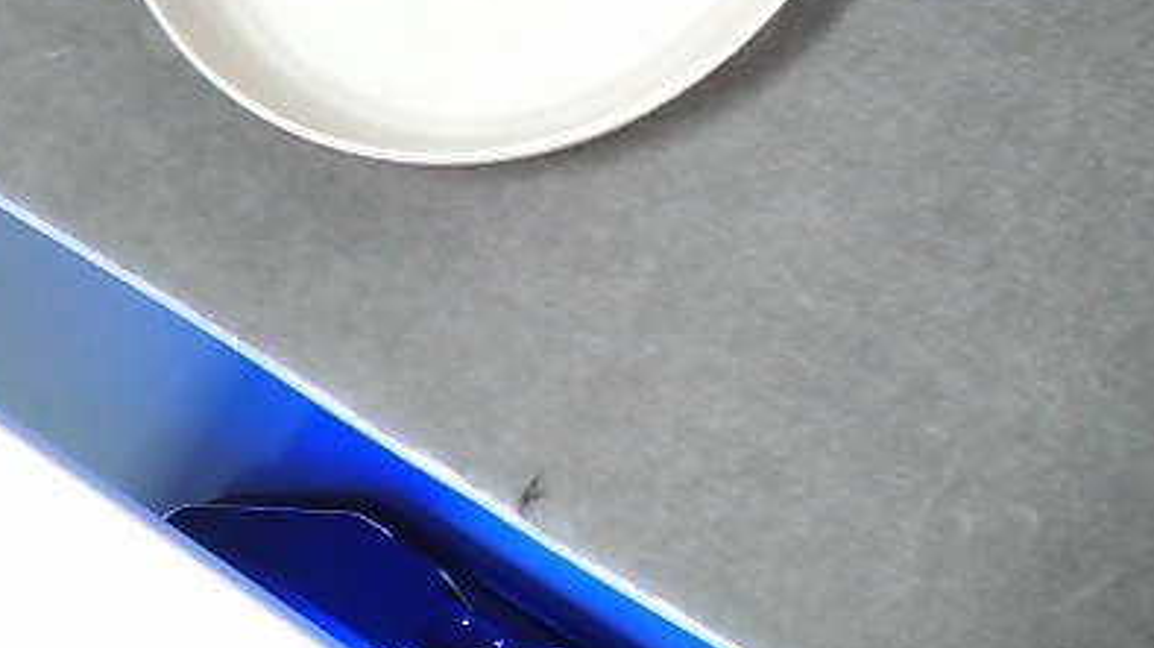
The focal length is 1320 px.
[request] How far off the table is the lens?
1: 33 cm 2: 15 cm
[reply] 1: 33 cm
